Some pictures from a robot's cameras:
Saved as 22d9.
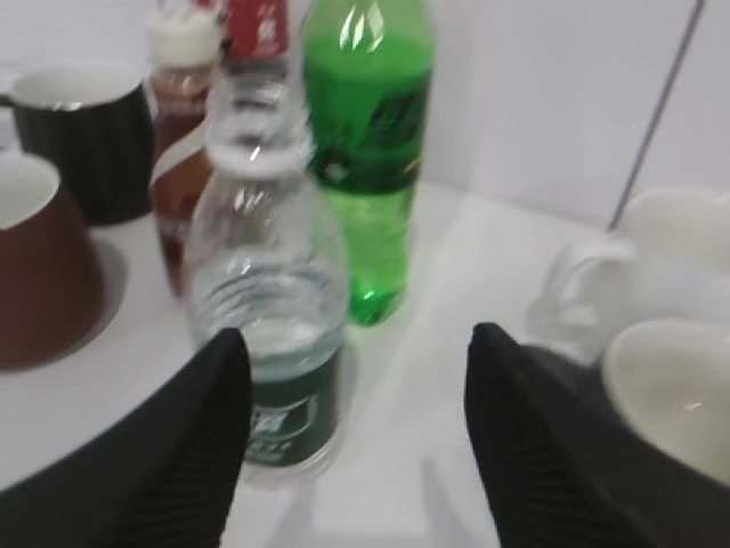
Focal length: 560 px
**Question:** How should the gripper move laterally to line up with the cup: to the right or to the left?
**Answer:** left

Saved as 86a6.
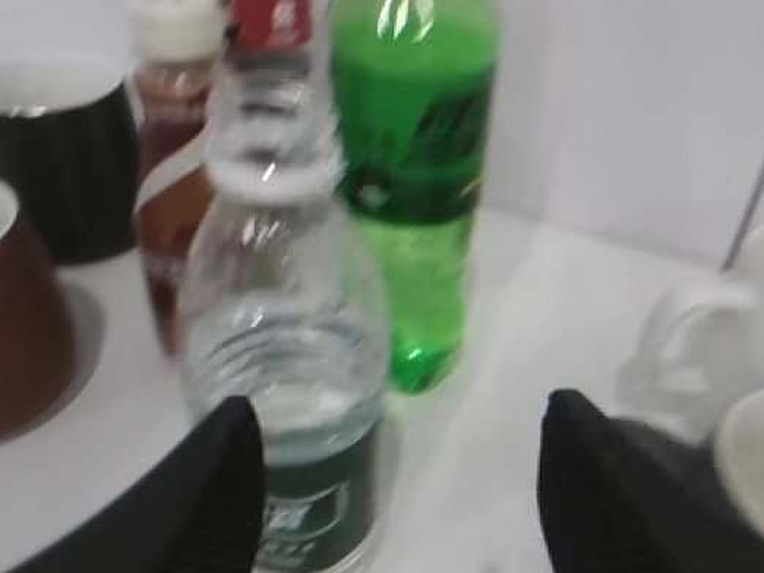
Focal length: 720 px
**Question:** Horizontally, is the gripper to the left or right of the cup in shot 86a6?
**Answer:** right

